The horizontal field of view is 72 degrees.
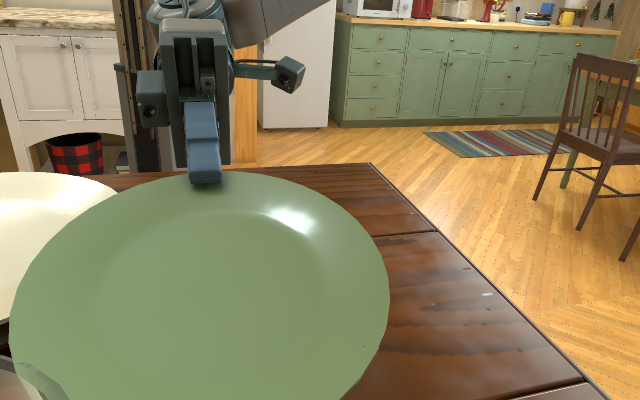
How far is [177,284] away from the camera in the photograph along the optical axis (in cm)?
22.7

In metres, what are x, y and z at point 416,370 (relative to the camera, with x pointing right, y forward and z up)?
(0.058, 0.264, -0.103)

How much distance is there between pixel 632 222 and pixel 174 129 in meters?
2.90

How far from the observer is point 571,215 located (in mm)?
2556

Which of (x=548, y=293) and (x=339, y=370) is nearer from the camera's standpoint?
(x=339, y=370)

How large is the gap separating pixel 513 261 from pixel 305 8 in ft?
6.24

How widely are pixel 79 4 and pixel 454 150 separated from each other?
2.67 meters

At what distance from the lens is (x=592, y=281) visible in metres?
1.96

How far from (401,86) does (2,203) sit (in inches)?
142.73

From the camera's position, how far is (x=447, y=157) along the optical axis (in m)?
3.32

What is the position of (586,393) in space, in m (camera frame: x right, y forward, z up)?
(0.156, 0.257, -0.113)

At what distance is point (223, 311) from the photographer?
21.7cm

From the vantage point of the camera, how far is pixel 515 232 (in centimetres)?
232.8

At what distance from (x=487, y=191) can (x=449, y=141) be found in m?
0.97

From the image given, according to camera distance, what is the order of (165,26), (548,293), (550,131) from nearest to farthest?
(165,26) → (548,293) → (550,131)

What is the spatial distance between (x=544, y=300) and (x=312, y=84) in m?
2.36

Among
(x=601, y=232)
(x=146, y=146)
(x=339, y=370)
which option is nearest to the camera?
(x=339, y=370)

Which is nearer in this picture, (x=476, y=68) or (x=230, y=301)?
(x=230, y=301)

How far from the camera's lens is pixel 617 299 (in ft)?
6.08

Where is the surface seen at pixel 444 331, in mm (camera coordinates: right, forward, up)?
(84, 296, -89)

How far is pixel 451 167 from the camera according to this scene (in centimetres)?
313.8

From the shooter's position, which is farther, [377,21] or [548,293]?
[377,21]

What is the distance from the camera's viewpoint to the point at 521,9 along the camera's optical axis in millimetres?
4395
